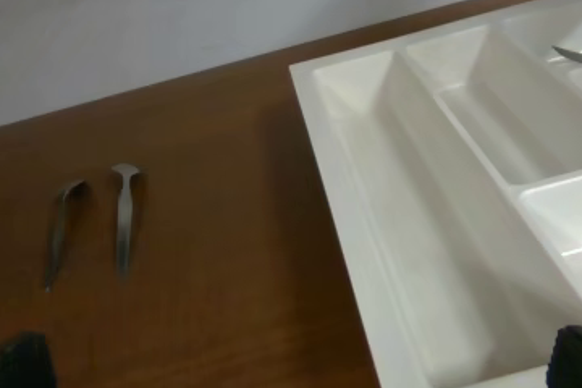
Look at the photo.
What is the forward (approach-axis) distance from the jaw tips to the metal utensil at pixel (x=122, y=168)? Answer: ~35.7cm
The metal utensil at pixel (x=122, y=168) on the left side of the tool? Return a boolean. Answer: true
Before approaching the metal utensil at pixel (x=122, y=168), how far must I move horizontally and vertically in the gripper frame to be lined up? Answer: 16.7cm left, 13.5cm down
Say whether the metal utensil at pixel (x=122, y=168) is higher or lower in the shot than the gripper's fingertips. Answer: higher
